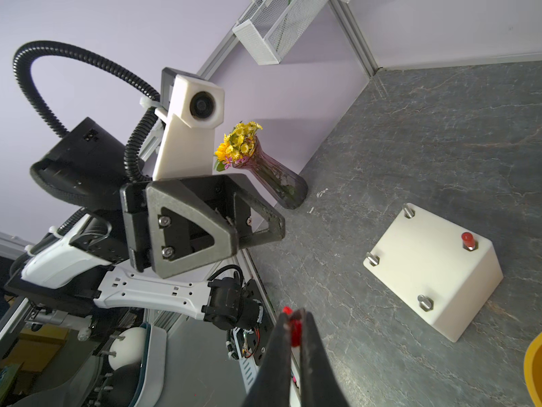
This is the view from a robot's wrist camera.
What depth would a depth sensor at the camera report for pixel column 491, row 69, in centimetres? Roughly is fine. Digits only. 43
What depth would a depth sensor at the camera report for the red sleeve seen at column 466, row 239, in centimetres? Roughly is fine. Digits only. 23
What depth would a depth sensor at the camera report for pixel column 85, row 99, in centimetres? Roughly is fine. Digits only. 56
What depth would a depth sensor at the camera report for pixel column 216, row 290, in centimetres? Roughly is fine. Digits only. 50
